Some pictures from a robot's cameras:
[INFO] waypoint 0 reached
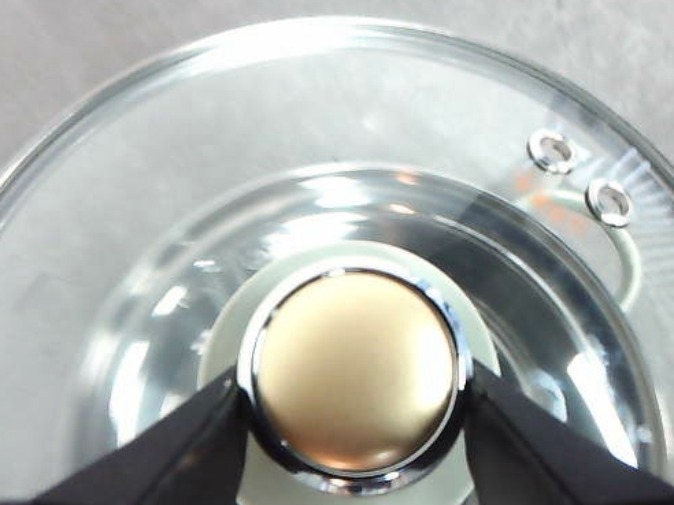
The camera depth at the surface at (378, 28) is 17 cm.
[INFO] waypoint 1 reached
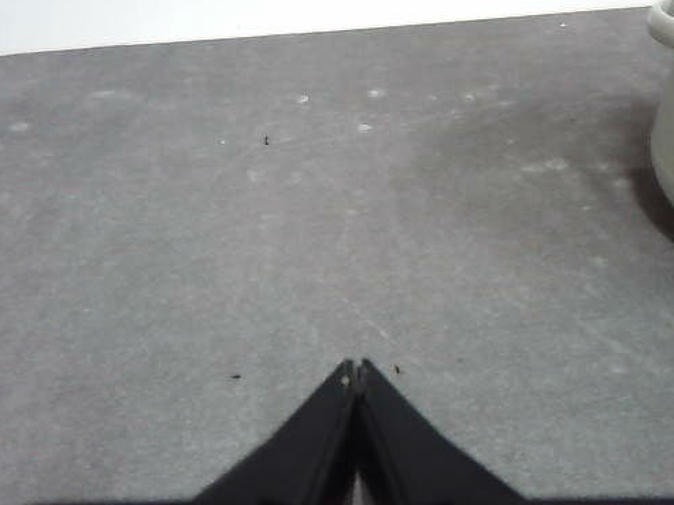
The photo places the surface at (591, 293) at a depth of 31 cm.
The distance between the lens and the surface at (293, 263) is 34 cm.
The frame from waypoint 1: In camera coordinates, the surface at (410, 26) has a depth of 69 cm.
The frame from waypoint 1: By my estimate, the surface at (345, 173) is 42 cm from the camera.
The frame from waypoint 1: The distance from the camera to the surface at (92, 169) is 45 cm.
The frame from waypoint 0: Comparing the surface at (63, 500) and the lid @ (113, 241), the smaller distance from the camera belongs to the surface at (63, 500).
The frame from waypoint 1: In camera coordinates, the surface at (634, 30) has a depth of 63 cm.
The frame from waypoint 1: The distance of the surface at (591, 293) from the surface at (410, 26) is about 48 cm.
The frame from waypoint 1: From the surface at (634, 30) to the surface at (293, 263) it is 50 cm.
